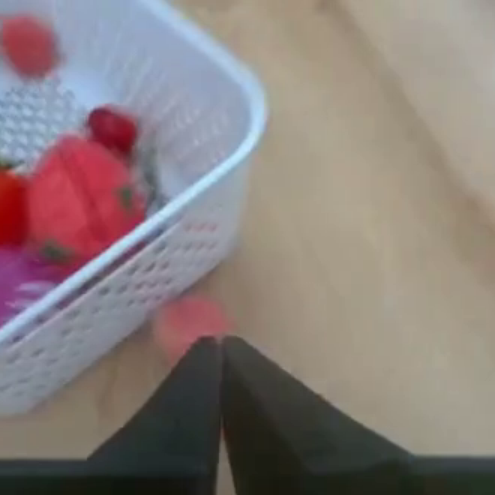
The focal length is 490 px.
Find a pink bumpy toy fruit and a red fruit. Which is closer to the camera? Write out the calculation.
Pink bumpy toy fruit: pixel (5, 279), depth ≈ 18.6 cm
Red fruit: pixel (111, 123), depth ≈ 22.3 cm
Compare the depths: 18.6 < 22.3
Closer to the camera: pink bumpy toy fruit
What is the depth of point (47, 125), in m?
0.252
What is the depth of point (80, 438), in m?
0.191
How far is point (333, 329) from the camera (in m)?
0.198
